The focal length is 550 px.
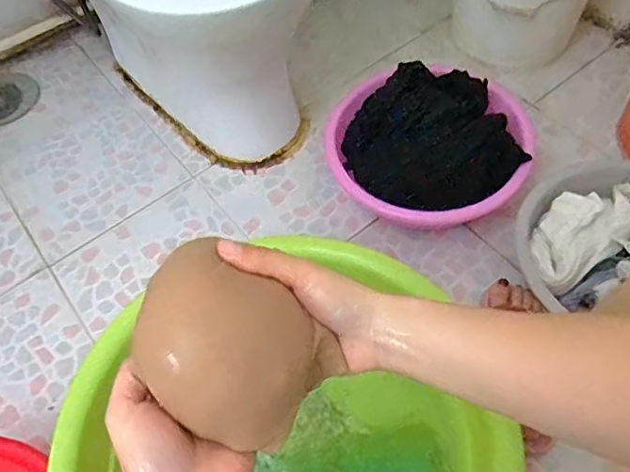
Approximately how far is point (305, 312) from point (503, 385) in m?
0.132

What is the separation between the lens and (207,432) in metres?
0.328

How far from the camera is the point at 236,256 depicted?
1.211ft

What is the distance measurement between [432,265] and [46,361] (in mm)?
633

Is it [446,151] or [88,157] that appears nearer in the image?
[446,151]

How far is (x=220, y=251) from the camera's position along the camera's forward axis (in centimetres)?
37.1

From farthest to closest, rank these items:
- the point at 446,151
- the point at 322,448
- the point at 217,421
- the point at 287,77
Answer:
the point at 287,77, the point at 446,151, the point at 322,448, the point at 217,421

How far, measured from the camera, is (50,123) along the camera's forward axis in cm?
112.8

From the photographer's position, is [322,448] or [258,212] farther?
[258,212]

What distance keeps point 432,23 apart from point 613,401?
3.237ft

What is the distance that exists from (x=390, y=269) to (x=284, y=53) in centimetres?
48.6

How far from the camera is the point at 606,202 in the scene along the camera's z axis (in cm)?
84.2

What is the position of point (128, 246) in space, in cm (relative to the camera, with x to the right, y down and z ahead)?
(-32.2, 1.9, 95.6)

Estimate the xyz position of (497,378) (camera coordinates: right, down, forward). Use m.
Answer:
(0.110, 0.086, 0.333)

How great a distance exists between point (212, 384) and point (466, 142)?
685 mm

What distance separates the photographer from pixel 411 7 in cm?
113.5

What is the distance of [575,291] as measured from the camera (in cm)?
82.4

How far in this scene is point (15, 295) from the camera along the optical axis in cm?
92.7

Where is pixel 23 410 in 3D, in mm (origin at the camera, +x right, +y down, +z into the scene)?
(-432, 259, 819)

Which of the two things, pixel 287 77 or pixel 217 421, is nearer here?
pixel 217 421

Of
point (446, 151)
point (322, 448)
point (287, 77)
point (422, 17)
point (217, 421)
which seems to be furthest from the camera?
point (422, 17)

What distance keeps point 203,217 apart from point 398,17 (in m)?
0.582

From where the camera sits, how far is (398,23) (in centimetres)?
114.5
